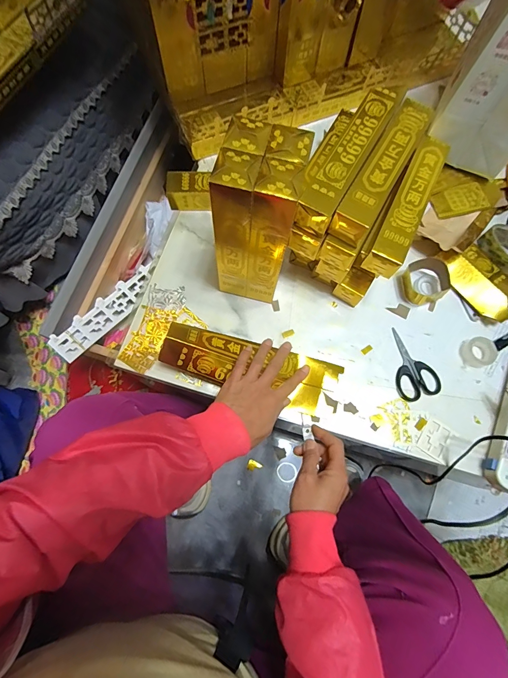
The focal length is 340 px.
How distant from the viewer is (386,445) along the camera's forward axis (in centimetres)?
46.8

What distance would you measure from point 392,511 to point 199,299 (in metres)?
0.45

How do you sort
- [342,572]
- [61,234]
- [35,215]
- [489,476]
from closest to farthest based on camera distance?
[342,572] < [489,476] < [35,215] < [61,234]

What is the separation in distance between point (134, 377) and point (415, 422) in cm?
60.1

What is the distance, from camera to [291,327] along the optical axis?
0.52 meters

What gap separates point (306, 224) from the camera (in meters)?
0.41

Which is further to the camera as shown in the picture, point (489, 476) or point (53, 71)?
point (53, 71)

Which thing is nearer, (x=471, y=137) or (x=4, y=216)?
(x=471, y=137)

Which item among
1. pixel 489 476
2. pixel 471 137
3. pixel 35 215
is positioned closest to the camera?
pixel 489 476

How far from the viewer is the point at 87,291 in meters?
0.64

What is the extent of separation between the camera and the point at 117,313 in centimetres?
61.5

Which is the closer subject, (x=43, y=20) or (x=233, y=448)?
(x=233, y=448)

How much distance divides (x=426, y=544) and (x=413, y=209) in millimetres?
428

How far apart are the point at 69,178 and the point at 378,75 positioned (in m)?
0.69

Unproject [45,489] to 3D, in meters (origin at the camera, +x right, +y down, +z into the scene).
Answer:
(-0.179, 0.128, 0.290)

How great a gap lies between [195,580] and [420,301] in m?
0.66

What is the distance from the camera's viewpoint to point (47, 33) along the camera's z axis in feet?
1.97

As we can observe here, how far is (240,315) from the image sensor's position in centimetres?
53.2

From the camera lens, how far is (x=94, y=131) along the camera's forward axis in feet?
2.73

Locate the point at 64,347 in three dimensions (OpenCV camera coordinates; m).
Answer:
(-0.325, 0.015, 0.582)

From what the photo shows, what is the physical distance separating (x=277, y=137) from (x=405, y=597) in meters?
0.49

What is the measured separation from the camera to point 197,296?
53.8 centimetres

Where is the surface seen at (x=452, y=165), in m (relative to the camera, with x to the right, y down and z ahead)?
(0.355, -0.309, 0.605)
